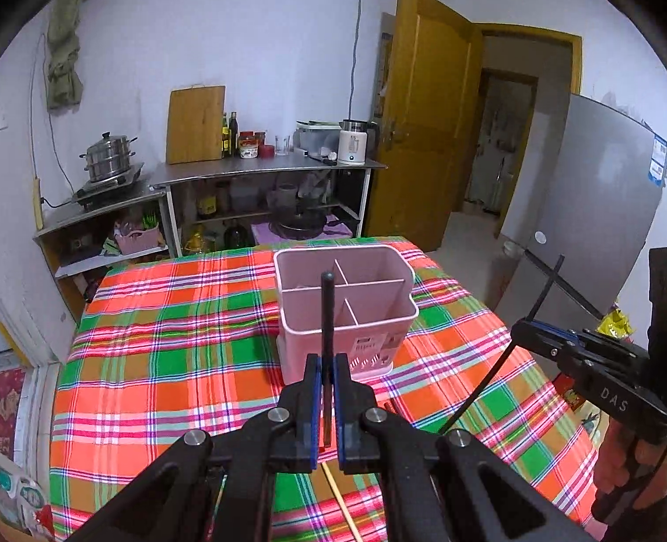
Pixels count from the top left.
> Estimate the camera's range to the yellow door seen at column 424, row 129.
approximately 1.48 metres
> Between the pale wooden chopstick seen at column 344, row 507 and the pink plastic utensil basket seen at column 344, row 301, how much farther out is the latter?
approximately 0.11 metres
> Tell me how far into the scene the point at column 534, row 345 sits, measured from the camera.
approximately 0.14 metres
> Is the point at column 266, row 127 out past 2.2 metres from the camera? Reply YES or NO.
NO
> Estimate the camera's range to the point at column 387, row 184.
approximately 1.59 metres
